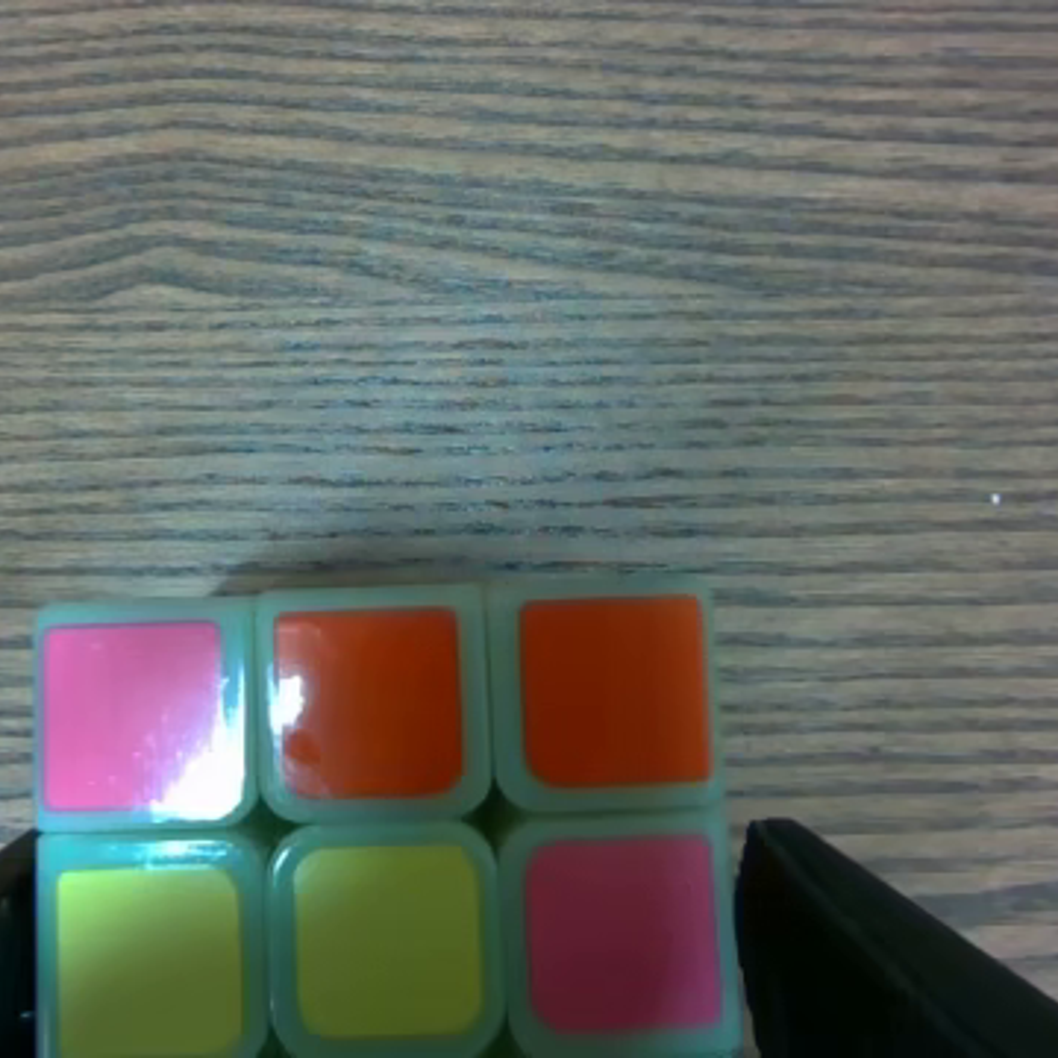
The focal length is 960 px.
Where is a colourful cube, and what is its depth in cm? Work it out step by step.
Position in the image: (386, 900)
Edges: (272, 945), (498, 938)
Apparent span = sqrt((498 - 272)**2 + (945 - 938)**2) = 226 px
Real span ~ 1.7 cm
Depth = focal length * real span / apparent span = 960 * 1.7 / 226 = 7.2 cm
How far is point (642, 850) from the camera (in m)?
0.07
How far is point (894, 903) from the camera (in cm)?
7.3
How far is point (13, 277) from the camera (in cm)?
13.8
